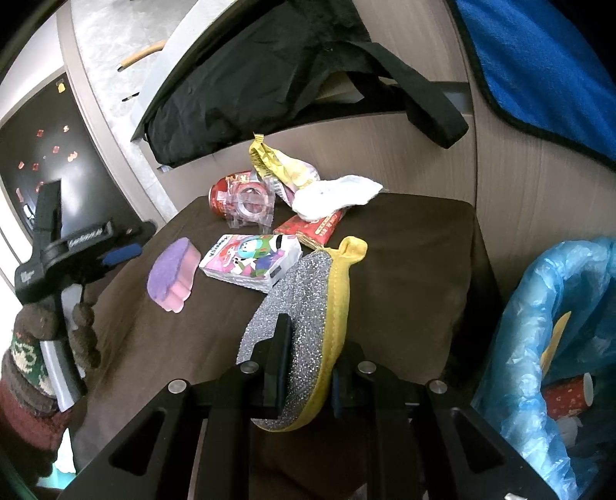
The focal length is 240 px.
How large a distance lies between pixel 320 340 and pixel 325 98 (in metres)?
0.24

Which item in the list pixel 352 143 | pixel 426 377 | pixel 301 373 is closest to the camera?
pixel 301 373

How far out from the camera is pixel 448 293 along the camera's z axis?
142mm

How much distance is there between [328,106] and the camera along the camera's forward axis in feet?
0.74

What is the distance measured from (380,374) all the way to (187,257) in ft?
0.84

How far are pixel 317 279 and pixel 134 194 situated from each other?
2.902 ft

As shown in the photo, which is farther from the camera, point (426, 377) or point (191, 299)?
point (191, 299)

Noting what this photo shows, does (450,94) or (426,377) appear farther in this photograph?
(450,94)

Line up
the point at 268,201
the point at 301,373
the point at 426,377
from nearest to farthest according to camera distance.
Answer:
the point at 301,373
the point at 426,377
the point at 268,201

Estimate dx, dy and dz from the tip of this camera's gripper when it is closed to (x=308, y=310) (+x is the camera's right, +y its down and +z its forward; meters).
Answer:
(-0.001, -0.015, -0.029)

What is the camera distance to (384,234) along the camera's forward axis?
0.671 feet

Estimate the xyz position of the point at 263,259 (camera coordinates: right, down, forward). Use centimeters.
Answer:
(-3.7, -0.1, 20.0)

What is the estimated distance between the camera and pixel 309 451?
100 mm

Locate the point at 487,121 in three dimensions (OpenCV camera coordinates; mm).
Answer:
(148, -115, 126)

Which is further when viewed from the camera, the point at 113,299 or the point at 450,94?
the point at 113,299

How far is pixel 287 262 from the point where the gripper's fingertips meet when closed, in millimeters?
82

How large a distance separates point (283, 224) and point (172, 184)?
61.7 centimetres

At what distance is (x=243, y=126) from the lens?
29.0cm

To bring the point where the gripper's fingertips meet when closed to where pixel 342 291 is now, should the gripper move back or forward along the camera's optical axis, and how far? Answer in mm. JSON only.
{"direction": "back", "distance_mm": 29}

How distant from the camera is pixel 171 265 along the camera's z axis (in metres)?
0.25

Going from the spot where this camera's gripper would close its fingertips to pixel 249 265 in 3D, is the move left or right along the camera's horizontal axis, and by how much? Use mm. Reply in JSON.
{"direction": "left", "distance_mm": 51}

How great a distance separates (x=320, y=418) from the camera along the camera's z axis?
114mm

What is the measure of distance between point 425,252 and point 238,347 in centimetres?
16.5

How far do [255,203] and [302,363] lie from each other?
0.24 metres

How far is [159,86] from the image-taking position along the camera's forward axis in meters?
0.29

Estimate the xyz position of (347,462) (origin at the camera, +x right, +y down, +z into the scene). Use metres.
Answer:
(0.021, 0.106, 0.090)

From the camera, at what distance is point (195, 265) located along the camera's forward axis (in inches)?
10.59
